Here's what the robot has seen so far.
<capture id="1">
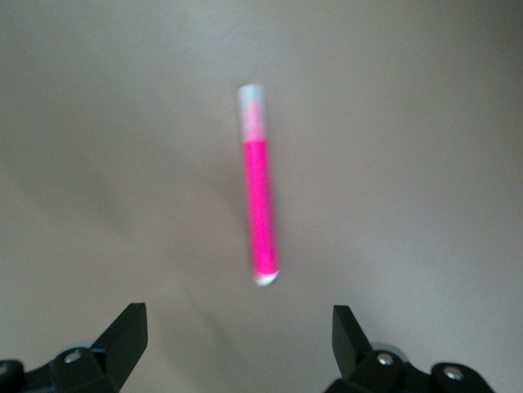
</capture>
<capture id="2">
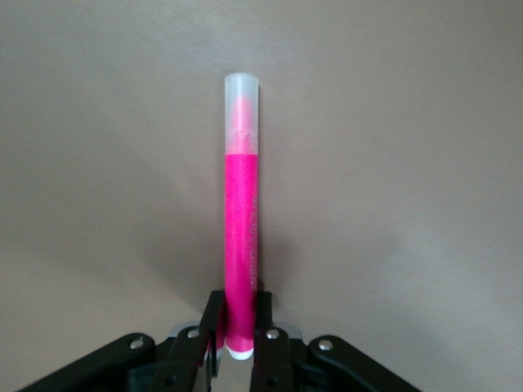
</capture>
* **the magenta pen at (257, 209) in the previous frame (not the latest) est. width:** 16 millimeters
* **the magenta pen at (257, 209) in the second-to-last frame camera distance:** 210 millimeters
